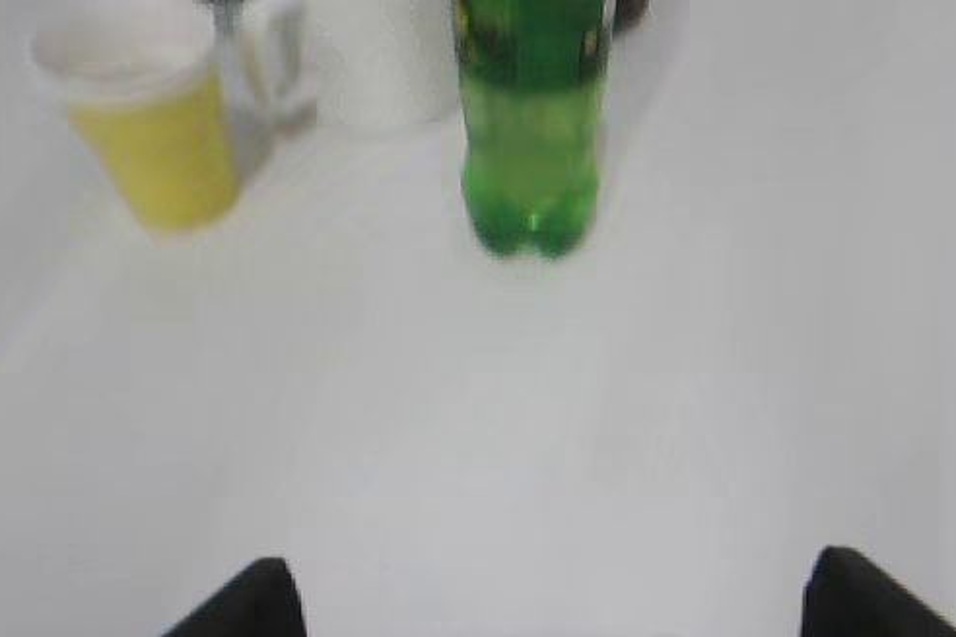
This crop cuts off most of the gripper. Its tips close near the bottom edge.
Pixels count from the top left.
What is the two-direction offset between the gripper axis and the green bottle? Answer in a sentence.

Move 4 mm left and 56 mm up to align with the green bottle.

How far forward until the jaws are level with the green bottle? Tell me briefly.

The green bottle: 215 mm.

